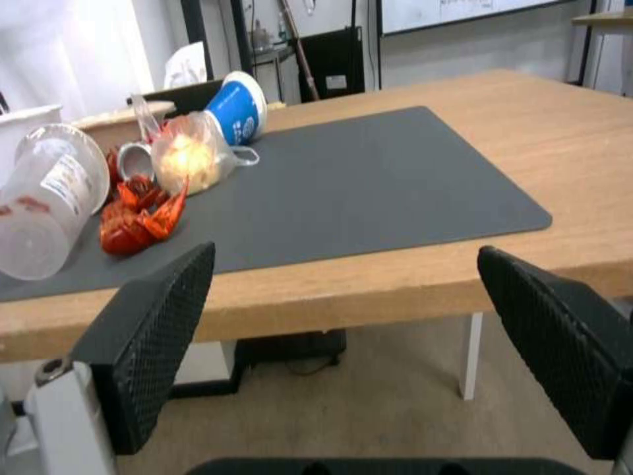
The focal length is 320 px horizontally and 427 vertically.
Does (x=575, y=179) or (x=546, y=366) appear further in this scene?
(x=575, y=179)

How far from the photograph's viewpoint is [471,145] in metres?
0.334

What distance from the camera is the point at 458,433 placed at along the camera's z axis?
2.988 feet

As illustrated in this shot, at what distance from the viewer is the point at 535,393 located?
0.964m

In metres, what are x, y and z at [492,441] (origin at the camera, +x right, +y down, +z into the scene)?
(0.481, 0.416, 0.877)

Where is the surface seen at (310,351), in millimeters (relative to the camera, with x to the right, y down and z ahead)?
(-28, 300, 1144)

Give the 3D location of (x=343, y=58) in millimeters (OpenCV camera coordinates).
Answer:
(198, -1103, 2570)

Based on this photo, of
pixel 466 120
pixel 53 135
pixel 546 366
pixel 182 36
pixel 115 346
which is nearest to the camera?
pixel 115 346

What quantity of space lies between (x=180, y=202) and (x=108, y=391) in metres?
0.252

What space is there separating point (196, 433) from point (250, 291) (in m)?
1.015

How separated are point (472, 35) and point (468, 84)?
2428 millimetres

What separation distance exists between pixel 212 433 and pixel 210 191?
0.859 meters

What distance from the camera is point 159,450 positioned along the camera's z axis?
39.89 inches

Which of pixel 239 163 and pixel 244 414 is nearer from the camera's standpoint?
pixel 239 163

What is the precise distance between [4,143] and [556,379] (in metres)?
0.709

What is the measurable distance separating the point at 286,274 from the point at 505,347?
1159mm

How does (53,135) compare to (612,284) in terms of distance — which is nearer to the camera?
(612,284)

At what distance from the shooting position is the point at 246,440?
0.999 meters

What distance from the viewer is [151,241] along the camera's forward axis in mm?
288

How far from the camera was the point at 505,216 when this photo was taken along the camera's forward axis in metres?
0.217

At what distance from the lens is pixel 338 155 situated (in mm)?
395

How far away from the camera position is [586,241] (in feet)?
0.593

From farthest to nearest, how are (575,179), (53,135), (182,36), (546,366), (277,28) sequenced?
(277,28)
(182,36)
(53,135)
(575,179)
(546,366)
